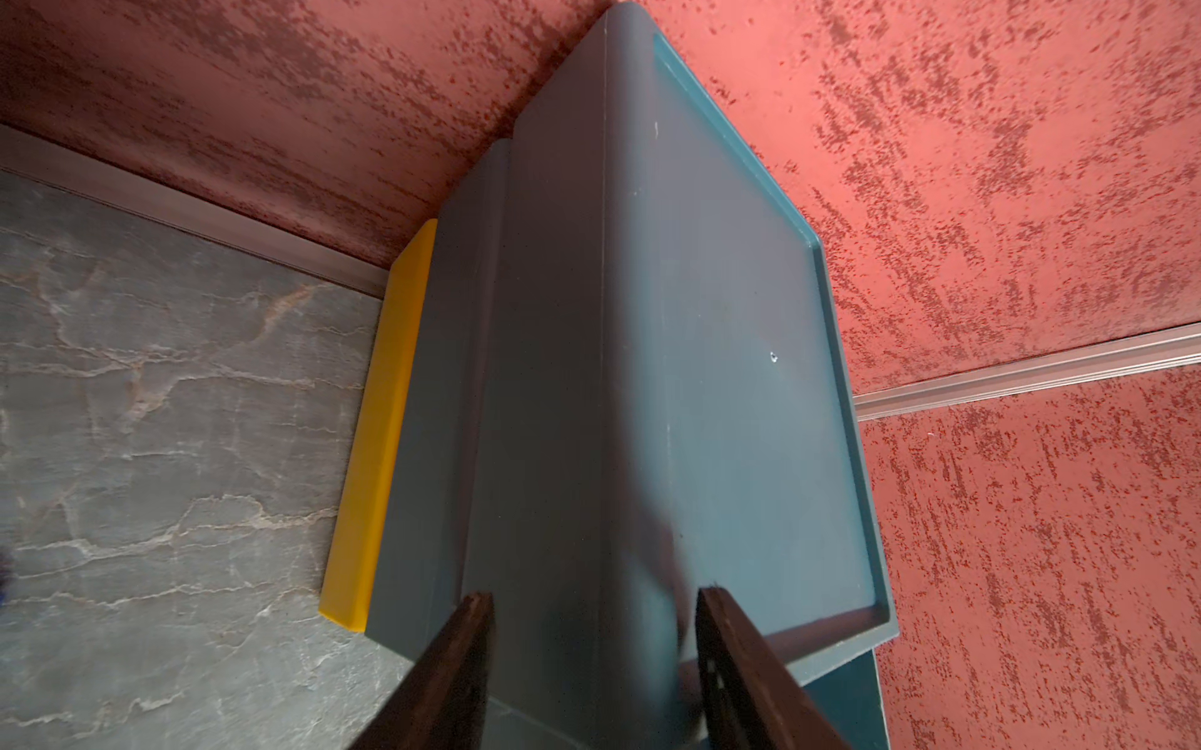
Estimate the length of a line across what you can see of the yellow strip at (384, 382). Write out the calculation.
Actual size ≈ 19.6 cm
Opposite edges: (340, 624), (410, 242)
Size in the image = sqrt((410 - 340)^2 + (624 - 242)^2) = 388 px
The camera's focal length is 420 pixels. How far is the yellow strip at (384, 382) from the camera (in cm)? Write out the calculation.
Distance from the camera = focal length * actual size / size in the image = 420 * 19.6 / 388 = 21.2 cm
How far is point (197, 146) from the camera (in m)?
0.219
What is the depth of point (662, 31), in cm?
17.0
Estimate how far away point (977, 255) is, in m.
0.317
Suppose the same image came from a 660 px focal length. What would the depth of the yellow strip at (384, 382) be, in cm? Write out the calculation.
Distance from the camera = focal length * actual size / size in the image = 660 * 19.6 / 388 = 33.3 cm
